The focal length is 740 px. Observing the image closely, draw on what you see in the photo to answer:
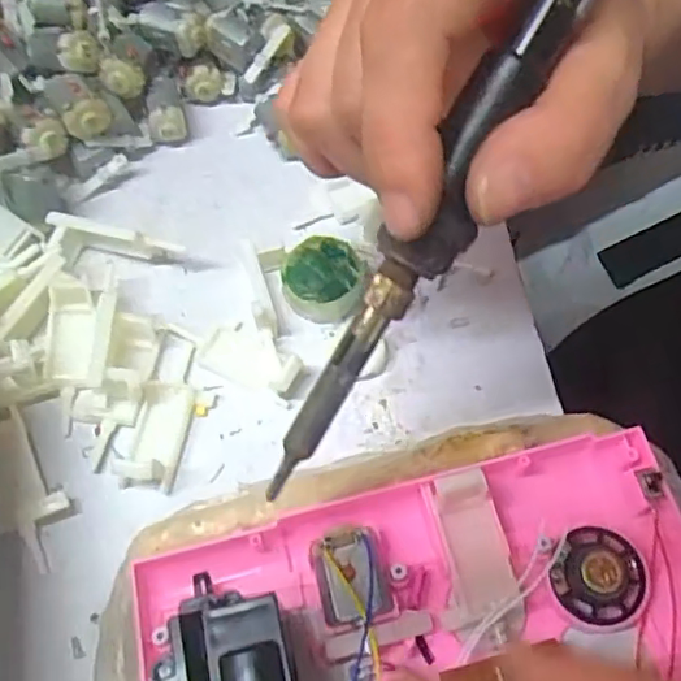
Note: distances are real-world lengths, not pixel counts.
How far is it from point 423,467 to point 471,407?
0.06m

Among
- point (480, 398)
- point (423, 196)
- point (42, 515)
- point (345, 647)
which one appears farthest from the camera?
point (480, 398)

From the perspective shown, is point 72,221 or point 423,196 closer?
point 423,196

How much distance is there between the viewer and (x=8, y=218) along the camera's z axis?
30.1cm

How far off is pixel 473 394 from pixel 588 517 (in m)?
0.07

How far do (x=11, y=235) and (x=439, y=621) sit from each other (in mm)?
220

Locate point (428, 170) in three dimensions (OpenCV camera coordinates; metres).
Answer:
(0.019, -0.036, 0.155)

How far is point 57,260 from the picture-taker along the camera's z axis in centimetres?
29.7

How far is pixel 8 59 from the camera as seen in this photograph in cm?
32.2

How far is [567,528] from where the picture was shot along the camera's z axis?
23.0 centimetres

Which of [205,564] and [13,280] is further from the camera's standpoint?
[13,280]

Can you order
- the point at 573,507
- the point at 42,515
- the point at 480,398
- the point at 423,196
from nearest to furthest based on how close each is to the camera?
the point at 423,196
the point at 573,507
the point at 42,515
the point at 480,398

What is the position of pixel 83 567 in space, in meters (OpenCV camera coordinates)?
(-0.088, 0.078, 0.260)

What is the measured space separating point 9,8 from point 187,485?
0.23 meters

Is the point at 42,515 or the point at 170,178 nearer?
the point at 42,515

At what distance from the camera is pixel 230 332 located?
0.30 metres

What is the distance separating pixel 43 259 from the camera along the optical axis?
29.8 cm

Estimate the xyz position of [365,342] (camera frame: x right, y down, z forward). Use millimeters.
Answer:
(6, 0, 178)

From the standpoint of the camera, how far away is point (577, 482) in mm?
234

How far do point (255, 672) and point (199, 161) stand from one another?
0.24m

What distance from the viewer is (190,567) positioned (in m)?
0.22

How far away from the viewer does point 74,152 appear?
0.33m
